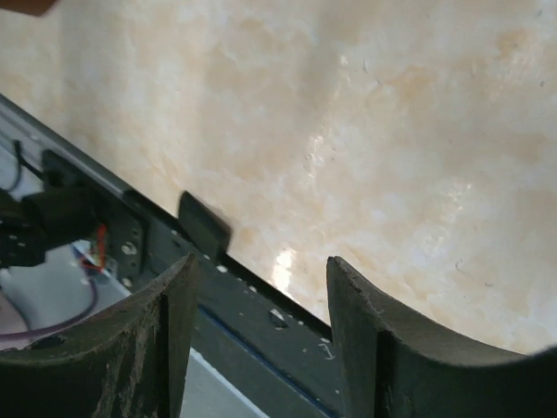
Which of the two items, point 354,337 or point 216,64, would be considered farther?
point 216,64

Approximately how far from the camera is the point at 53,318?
2.034 ft

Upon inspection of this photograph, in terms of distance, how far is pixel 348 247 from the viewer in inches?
10.59

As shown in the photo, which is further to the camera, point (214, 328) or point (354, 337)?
point (214, 328)

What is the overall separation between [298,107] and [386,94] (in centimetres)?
5.9

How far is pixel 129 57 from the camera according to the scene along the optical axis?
1.134 feet

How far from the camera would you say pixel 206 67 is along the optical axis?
11.68 inches

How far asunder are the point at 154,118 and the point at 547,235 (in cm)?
30.0

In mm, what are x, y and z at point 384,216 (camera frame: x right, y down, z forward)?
(65, 4, 247)

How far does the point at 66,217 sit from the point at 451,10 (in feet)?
1.251

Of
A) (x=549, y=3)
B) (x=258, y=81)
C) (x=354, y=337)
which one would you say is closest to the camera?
(x=354, y=337)

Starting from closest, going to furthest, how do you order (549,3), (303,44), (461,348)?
(461,348), (549,3), (303,44)

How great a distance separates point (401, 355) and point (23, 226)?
38.1cm

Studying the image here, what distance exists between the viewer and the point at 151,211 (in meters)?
0.389

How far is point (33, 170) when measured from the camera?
20.24 inches

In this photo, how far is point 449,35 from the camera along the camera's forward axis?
0.648 ft

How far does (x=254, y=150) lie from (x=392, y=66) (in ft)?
0.375

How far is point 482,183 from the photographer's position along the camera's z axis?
20.8cm

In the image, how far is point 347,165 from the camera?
0.825ft

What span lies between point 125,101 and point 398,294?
28.8 cm

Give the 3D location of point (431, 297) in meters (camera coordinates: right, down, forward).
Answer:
(0.092, 0.053, 0.243)

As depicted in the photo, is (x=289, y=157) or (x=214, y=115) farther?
(x=214, y=115)

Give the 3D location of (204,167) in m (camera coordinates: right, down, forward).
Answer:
(-0.061, -0.034, 0.330)
